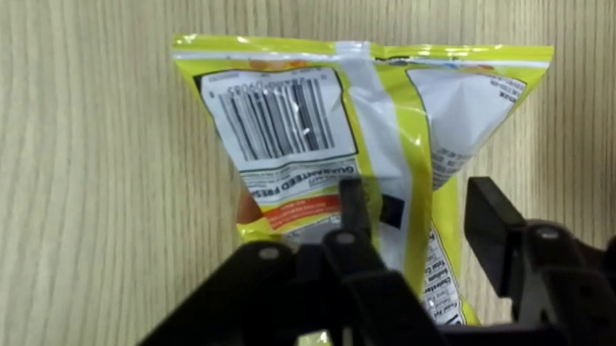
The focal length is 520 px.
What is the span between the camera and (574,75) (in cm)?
23.2

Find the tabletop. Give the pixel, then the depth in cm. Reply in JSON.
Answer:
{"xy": [43, 140], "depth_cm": 21.0}

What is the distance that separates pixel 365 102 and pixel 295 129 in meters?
0.02

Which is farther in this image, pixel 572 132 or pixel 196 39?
pixel 572 132

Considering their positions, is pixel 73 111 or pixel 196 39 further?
pixel 73 111

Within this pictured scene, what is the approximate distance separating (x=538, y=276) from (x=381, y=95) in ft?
0.22

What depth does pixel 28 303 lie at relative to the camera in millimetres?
217

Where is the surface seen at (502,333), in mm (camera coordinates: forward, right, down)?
(95, 36, 30)

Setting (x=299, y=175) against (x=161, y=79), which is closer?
(x=299, y=175)

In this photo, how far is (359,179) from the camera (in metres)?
0.16

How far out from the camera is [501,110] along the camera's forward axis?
6.50 inches

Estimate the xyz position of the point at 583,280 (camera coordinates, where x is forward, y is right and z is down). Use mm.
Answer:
(99, 53, 21)

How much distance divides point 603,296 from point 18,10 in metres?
0.22

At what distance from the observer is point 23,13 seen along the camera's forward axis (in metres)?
0.20

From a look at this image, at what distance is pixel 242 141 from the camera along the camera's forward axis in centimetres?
16.2

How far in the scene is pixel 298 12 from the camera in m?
0.21

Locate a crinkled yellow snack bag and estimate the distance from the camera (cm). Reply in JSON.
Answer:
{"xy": [386, 133], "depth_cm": 15.5}

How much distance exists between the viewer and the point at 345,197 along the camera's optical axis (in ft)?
0.50

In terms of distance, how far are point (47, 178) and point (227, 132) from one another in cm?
9.5
